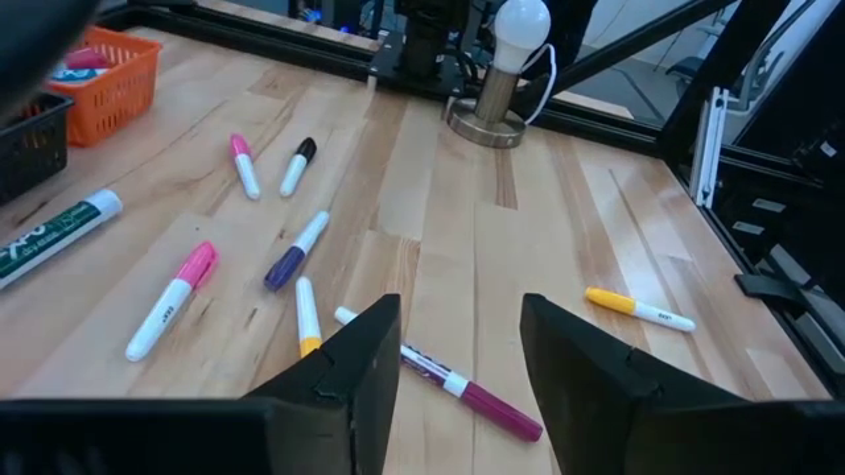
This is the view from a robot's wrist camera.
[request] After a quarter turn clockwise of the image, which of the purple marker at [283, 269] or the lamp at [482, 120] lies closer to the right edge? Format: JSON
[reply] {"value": "the lamp"}
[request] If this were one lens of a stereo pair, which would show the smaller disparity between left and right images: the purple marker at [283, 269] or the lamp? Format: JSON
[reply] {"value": "the lamp"}
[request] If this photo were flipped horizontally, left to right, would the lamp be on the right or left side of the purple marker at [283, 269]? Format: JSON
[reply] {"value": "left"}
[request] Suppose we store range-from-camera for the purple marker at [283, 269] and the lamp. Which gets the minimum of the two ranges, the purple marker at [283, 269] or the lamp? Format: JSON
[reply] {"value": "the purple marker"}
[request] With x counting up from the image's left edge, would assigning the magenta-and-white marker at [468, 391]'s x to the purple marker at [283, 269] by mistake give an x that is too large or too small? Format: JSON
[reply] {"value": "too large"}
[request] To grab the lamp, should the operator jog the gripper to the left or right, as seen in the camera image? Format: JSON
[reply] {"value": "right"}
